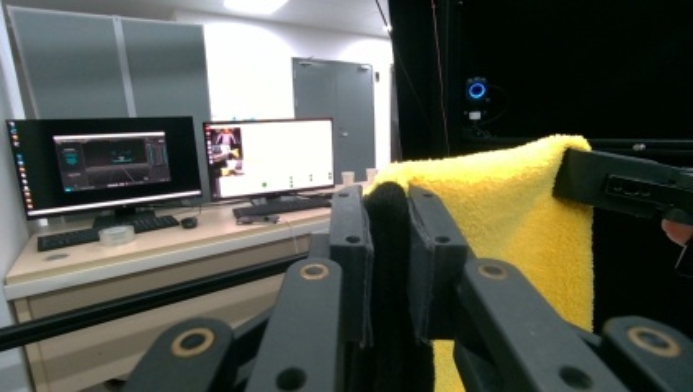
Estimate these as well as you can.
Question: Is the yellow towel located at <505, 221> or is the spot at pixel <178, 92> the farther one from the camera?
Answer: The spot at pixel <178, 92>.

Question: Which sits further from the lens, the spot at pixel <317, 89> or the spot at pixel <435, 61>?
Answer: The spot at pixel <317, 89>.

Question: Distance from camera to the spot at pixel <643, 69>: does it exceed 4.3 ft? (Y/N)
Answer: N.

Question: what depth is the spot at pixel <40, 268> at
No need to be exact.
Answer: 3 ft.

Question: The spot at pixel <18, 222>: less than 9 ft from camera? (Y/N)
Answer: Y.

